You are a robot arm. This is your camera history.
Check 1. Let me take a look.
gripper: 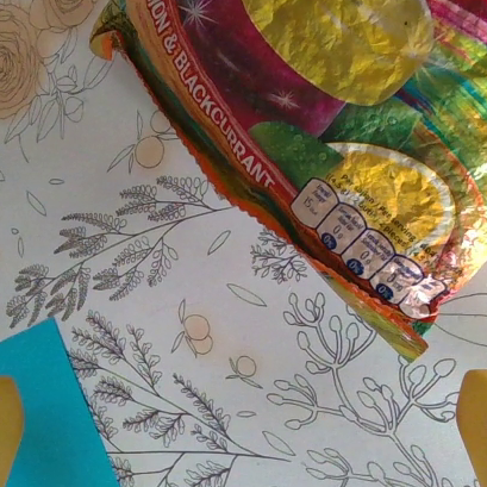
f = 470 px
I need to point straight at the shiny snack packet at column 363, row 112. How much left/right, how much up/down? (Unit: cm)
To face the shiny snack packet at column 363, row 112 head-on, the hand should translate 2.6 centimeters to the right and 5.1 centimeters up.

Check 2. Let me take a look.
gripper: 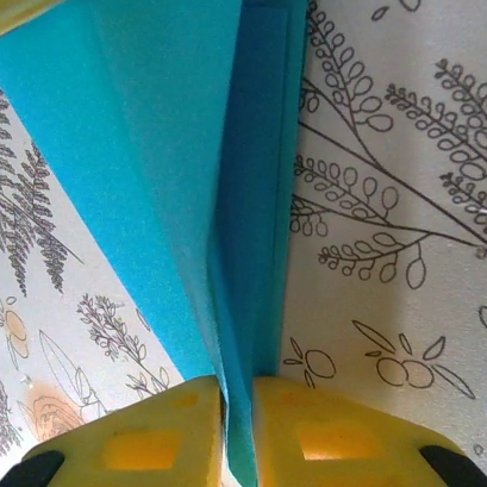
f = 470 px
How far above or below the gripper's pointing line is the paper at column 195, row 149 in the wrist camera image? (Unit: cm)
In the eye-in-hand camera, the up/down gap between the gripper's aim and the paper at column 195, row 149 is 5.0 centimeters up.

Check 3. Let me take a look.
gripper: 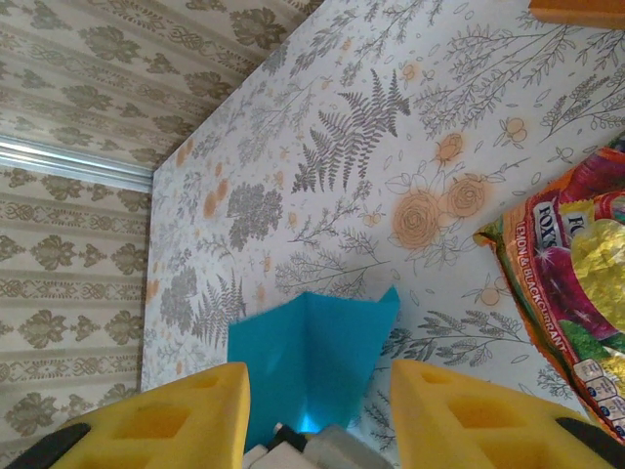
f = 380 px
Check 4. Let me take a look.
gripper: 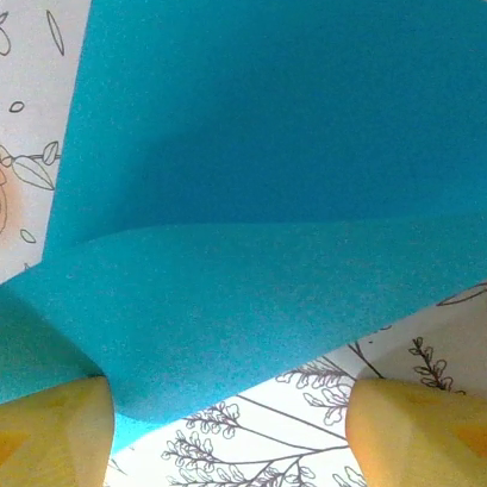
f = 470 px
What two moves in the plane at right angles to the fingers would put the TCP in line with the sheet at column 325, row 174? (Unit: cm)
To face the sheet at column 325, row 174 head-on, the hand should translate 1.3 centimeters to the right and 4.7 centimeters up.

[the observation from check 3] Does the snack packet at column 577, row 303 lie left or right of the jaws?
Measured against the claw, the snack packet at column 577, row 303 lies right.

